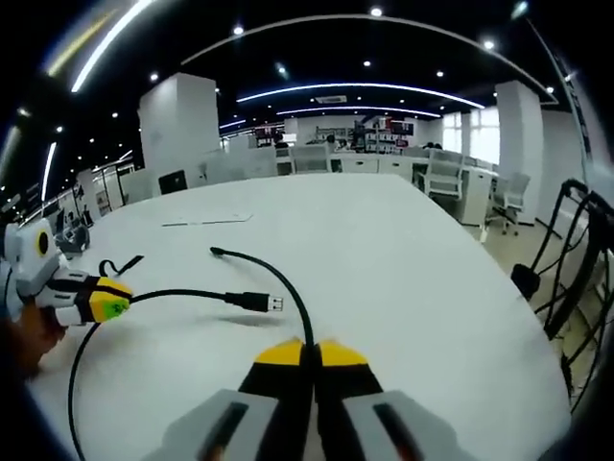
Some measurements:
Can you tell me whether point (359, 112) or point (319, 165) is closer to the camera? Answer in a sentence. Looking at point (359, 112) and point (319, 165), what sits nearer the lens is point (319, 165).
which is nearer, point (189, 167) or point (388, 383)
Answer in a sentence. Between point (189, 167) and point (388, 383), the one that comes first in depth is point (388, 383).
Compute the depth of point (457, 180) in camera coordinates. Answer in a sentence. The camera is separated from point (457, 180) by 1.81 m.
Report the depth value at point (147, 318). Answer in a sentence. The z-distance from the camera to point (147, 318) is 0.17 m.
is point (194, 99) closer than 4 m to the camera Yep
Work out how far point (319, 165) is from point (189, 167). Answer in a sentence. The segment joining point (319, 165) and point (189, 167) has a length of 2.00 m.
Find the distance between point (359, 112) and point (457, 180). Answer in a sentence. A string stretched from point (359, 112) to point (457, 180) would measure 4.73 m.
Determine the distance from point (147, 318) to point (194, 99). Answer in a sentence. Measured in 3D, the distance from point (147, 318) to point (194, 99) is 3.50 m.
